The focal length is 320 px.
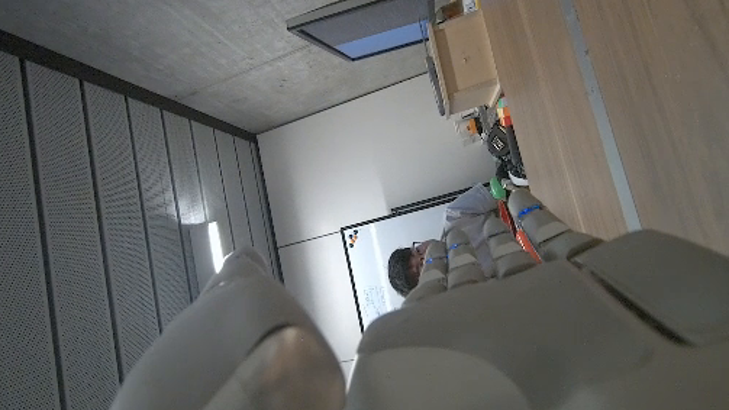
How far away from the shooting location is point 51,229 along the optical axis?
3.988 ft

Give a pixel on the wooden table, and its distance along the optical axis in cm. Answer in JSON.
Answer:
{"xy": [677, 73], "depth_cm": 15.1}

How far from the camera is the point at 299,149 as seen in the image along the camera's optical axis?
2.49 metres

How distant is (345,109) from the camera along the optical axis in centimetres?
239.8

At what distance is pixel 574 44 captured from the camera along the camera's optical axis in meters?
0.24

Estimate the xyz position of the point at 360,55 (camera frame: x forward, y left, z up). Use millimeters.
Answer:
(1235, 14, 529)

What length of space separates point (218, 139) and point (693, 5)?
2358 mm

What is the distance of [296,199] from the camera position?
97.21 inches

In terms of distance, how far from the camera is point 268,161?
2.56 metres

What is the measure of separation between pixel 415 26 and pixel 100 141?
142.6cm

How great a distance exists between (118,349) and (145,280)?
0.28 meters

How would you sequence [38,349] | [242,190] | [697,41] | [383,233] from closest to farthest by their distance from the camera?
[697,41]
[38,349]
[383,233]
[242,190]

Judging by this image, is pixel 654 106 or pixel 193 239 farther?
pixel 193 239

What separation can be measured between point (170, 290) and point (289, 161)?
1.20 m

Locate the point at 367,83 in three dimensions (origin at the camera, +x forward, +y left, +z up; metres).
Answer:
(2.238, -0.025, 0.782)

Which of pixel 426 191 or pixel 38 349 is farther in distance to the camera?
pixel 426 191

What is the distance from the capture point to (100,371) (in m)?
1.25

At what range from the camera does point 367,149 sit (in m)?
2.32
